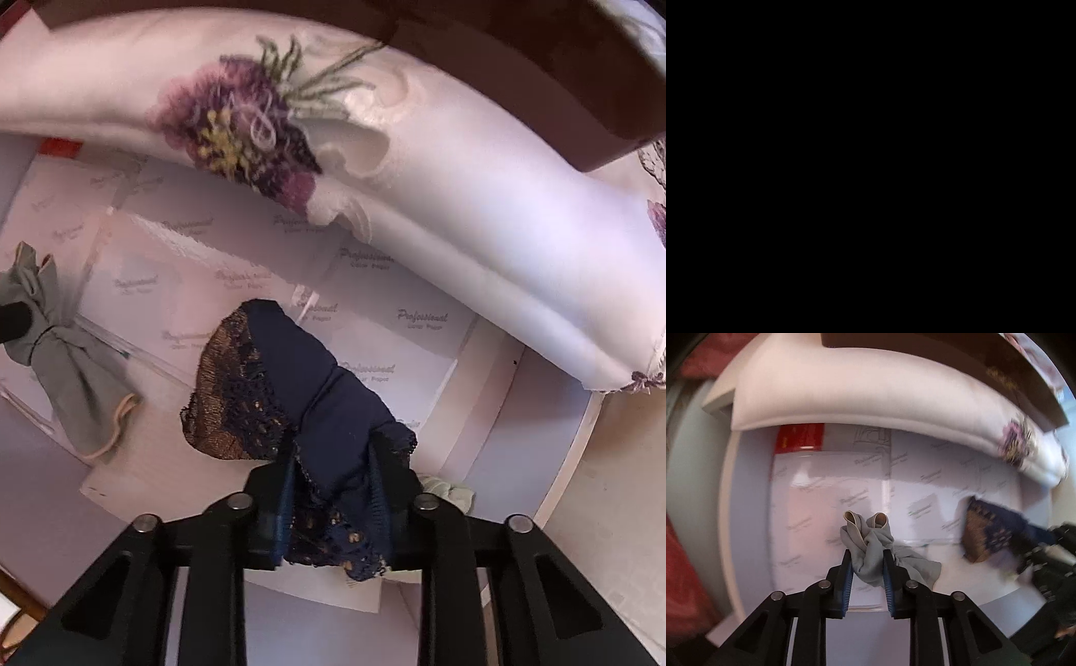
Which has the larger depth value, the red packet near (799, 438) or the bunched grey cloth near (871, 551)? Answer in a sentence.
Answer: I'd go with the red packet.
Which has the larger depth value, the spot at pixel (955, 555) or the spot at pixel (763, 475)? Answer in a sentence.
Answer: I'd go with the spot at pixel (955, 555).
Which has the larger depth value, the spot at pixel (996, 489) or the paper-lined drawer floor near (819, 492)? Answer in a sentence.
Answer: I'd go with the spot at pixel (996, 489).
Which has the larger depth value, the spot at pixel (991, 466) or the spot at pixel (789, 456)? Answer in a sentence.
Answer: I'd go with the spot at pixel (991, 466).
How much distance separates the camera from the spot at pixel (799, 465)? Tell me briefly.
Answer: Looks like 14.9 centimeters.
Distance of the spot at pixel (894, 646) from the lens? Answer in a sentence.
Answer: It's 14.7 centimeters away.
